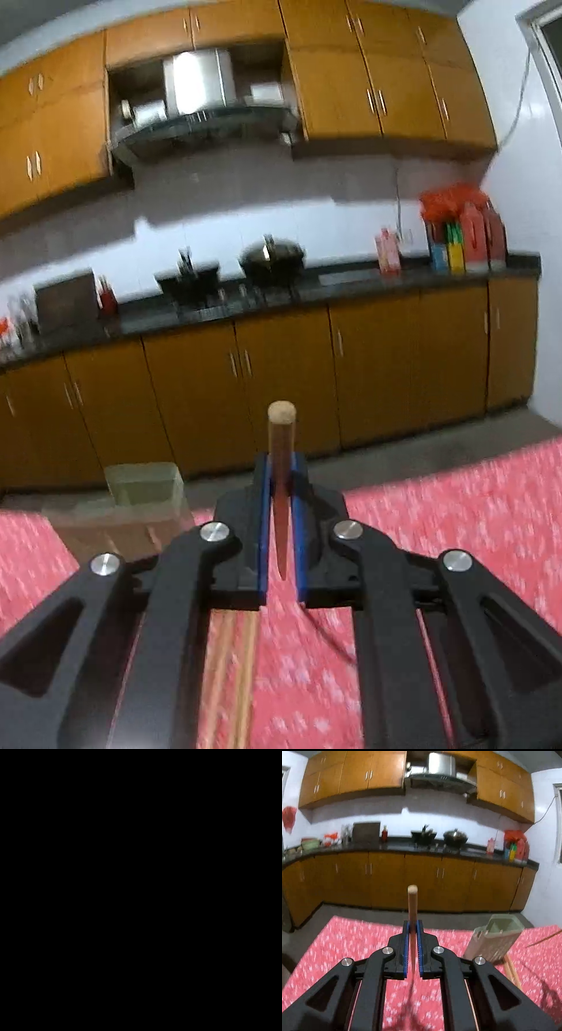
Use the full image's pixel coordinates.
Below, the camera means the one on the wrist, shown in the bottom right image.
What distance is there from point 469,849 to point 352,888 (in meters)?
1.643

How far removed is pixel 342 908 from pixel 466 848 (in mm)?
1908

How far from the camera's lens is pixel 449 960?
0.212ft

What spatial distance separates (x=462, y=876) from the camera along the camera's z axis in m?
1.428

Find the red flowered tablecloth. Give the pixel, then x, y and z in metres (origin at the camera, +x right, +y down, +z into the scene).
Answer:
[338,944], at (-0.252, 0.166, 0.322)

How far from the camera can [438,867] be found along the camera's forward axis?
137.1cm

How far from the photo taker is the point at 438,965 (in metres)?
0.065

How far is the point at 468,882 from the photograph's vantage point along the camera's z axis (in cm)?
146.7

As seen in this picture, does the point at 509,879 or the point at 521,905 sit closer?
the point at 509,879

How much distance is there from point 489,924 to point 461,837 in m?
1.373

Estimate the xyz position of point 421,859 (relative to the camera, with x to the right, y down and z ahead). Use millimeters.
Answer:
(1, -319, 1323)

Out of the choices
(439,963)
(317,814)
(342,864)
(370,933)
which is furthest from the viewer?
(317,814)

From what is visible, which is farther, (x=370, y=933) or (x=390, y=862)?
(x=390, y=862)

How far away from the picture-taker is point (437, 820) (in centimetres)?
166.9

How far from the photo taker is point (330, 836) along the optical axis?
151.2cm

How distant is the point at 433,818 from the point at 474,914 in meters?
1.432

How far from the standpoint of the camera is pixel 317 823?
1.477m

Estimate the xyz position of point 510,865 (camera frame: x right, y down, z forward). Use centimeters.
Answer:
(113.5, -32.3, 140.0)
